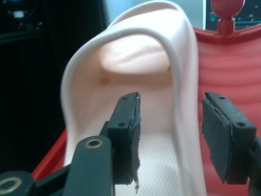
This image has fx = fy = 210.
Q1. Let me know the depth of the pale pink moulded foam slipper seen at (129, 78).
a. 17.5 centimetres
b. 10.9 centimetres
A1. a.

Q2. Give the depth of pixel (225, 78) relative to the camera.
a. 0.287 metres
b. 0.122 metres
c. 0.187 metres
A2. c.

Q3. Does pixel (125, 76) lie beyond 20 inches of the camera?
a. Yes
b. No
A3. b.

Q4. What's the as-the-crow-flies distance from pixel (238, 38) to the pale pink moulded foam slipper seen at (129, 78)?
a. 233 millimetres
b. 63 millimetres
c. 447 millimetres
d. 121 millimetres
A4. d.

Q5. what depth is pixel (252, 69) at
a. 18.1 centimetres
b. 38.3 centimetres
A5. a.

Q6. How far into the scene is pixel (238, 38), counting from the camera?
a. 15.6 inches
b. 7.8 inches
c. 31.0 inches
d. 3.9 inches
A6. b.

